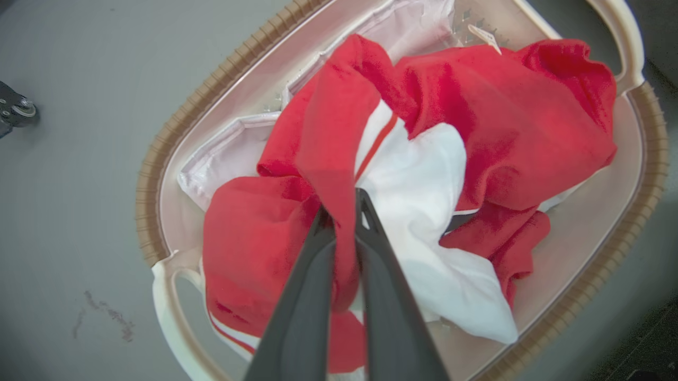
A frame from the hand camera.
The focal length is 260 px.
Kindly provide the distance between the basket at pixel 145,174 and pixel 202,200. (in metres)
0.037
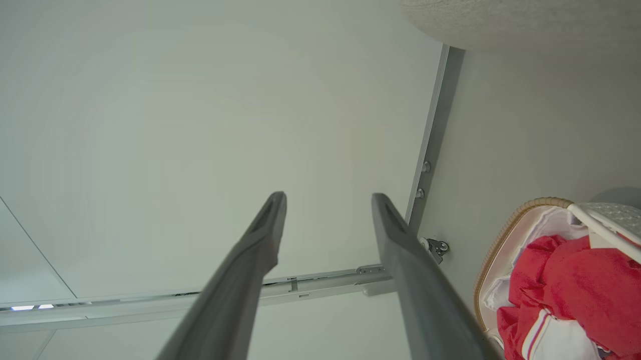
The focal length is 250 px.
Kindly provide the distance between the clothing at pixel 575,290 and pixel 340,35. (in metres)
0.605
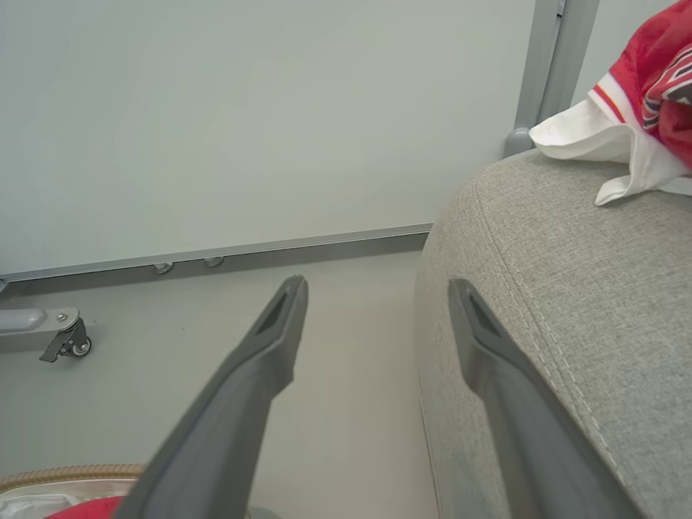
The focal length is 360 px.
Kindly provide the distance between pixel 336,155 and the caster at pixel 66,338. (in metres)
0.523
